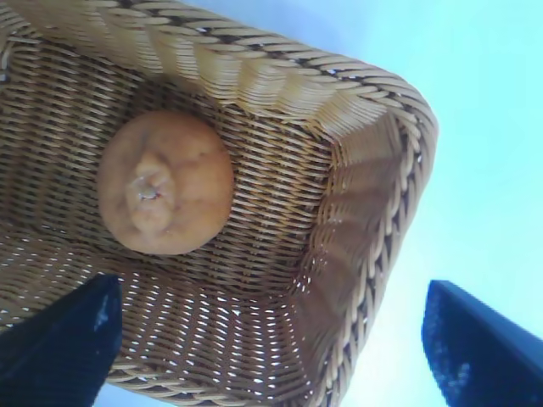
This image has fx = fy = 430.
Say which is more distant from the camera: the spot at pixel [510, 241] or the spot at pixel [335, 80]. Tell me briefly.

The spot at pixel [510, 241] sits farther back.

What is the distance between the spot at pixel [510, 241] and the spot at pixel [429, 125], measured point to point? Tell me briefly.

Close to 6.3 inches.

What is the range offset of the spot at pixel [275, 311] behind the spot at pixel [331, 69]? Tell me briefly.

Estimated 3.7 inches.

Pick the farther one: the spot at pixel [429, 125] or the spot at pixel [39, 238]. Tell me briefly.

Probably the spot at pixel [39, 238].

